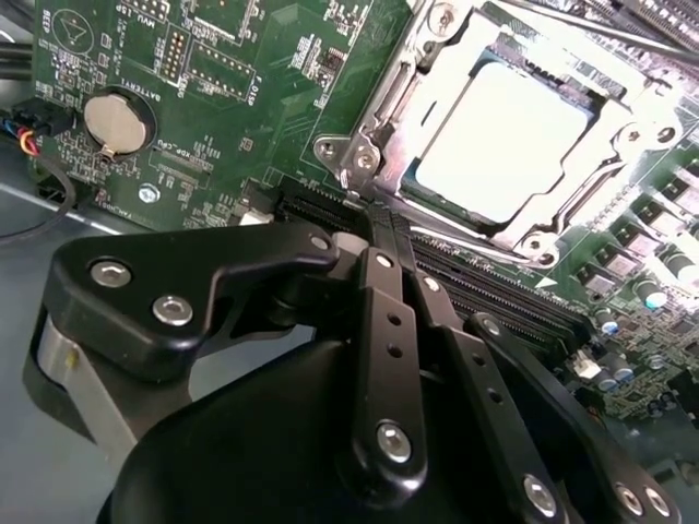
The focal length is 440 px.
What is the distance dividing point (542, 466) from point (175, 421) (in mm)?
58

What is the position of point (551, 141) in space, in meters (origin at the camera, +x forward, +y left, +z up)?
(0.134, -0.063, 0.037)

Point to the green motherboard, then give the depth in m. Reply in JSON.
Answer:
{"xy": [252, 87], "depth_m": 0.137}

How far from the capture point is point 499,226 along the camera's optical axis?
15.5cm

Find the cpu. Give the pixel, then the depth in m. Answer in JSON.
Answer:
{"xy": [504, 141], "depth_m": 0.134}

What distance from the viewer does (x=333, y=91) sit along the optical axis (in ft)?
0.447

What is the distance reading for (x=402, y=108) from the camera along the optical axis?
13.2 cm

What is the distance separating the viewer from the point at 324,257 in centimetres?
10.7

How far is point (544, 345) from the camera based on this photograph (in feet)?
0.621

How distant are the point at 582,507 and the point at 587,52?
11.7 cm

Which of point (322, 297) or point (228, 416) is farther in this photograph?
point (322, 297)

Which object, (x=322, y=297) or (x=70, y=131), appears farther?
(x=70, y=131)

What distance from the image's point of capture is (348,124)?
14.2 centimetres

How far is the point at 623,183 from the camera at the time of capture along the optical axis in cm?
14.7

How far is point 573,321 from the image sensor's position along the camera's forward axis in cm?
17.9

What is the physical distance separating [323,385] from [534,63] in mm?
109

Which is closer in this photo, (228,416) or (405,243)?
(228,416)

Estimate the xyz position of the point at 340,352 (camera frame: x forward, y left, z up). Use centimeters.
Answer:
(8.7, 0.1, -1.9)
